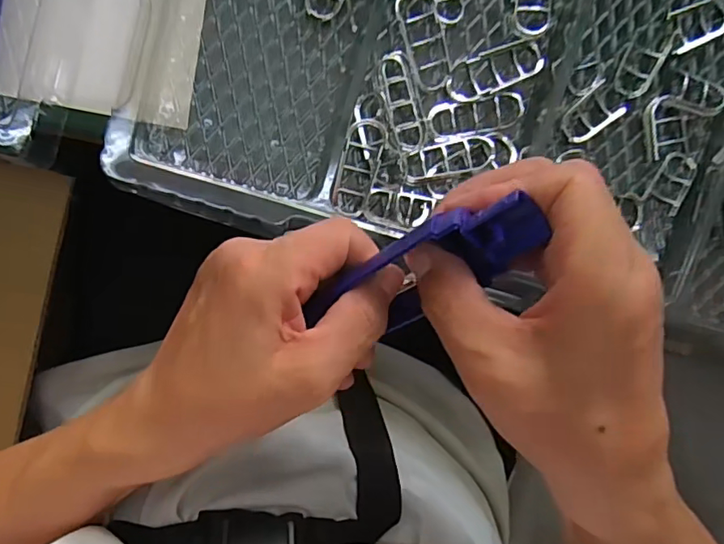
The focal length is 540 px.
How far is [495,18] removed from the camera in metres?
0.333

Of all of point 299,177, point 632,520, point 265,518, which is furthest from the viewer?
point 299,177

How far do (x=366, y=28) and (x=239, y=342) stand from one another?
0.198 m

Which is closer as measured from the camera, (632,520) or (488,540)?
(632,520)

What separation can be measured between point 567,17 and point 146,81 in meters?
0.233

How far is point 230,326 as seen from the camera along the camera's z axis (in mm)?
210

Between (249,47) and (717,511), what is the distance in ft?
2.910

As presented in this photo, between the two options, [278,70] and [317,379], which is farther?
[278,70]

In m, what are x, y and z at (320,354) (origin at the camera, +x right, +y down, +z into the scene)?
(-0.019, 0.034, 0.217)

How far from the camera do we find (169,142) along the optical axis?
292 mm

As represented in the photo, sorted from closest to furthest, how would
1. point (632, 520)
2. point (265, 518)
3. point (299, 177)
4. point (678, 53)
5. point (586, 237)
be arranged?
1. point (586, 237)
2. point (632, 520)
3. point (265, 518)
4. point (299, 177)
5. point (678, 53)

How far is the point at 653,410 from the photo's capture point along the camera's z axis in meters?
0.211

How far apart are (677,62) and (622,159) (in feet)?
0.197

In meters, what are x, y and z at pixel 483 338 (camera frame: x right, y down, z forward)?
(0.043, 0.026, 0.213)

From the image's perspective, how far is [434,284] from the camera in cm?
22.7

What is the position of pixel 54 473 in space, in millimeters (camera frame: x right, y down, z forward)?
(-152, 99, 234)

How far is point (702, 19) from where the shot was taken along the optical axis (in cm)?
35.5

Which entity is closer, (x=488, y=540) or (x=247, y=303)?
(x=247, y=303)

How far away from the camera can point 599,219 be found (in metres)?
0.204

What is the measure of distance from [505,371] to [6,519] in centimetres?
25.5

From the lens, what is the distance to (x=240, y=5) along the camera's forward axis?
11.81 inches

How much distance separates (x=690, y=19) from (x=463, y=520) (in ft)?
1.063

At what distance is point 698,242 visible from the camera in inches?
14.03
